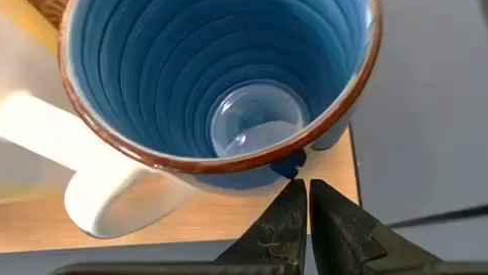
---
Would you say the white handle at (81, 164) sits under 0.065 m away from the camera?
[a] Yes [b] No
[b] No
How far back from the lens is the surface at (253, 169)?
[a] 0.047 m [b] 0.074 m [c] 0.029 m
[b] 0.074 m
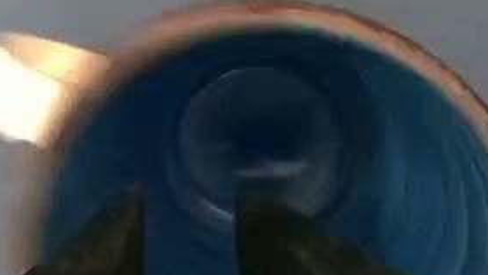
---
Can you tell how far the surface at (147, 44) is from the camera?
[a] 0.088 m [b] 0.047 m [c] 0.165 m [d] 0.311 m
[c] 0.165 m
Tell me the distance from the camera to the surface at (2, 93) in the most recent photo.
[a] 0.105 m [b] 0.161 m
[b] 0.161 m
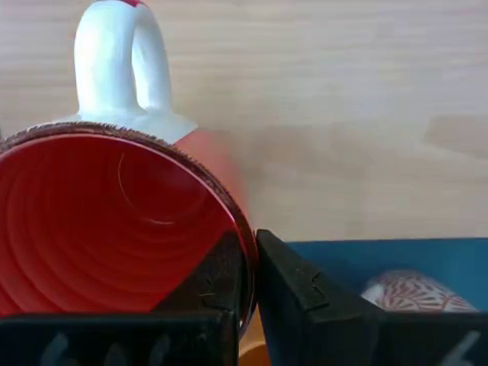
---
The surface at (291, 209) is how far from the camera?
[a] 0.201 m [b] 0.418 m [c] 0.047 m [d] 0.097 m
[a] 0.201 m
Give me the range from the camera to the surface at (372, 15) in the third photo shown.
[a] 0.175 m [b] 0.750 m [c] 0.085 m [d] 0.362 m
[a] 0.175 m
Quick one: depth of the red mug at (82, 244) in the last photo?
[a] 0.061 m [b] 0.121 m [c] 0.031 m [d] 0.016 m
[b] 0.121 m
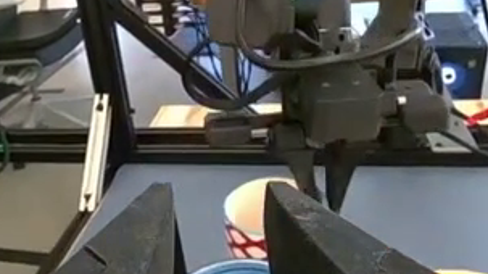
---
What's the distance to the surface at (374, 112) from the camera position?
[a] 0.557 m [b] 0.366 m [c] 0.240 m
[b] 0.366 m
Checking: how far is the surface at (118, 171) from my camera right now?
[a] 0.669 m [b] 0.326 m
[a] 0.669 m
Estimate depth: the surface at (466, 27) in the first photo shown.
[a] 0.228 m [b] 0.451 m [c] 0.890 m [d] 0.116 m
[a] 0.228 m
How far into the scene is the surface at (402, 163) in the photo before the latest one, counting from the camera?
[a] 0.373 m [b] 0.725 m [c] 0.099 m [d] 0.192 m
[d] 0.192 m
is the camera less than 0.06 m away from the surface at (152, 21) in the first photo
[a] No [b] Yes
[a] No
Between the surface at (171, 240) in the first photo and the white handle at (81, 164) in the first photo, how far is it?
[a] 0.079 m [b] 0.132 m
[a] 0.079 m
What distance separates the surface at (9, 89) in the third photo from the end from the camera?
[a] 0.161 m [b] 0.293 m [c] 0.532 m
[a] 0.161 m
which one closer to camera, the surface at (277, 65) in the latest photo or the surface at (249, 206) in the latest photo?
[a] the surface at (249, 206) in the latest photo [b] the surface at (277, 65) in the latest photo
[b] the surface at (277, 65) in the latest photo
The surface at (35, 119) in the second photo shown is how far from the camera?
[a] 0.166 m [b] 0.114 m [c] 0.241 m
[a] 0.166 m
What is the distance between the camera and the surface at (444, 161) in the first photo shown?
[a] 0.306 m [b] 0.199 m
[b] 0.199 m
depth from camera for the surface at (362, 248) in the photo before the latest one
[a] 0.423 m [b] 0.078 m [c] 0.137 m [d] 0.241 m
[d] 0.241 m
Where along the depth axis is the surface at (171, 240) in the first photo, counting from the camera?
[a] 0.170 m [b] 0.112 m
[a] 0.170 m
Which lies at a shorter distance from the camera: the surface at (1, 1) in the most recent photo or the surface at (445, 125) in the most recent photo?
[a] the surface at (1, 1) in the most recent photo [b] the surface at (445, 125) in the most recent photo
[b] the surface at (445, 125) in the most recent photo
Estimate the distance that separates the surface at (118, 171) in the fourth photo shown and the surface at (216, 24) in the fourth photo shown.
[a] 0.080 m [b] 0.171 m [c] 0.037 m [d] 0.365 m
[d] 0.365 m
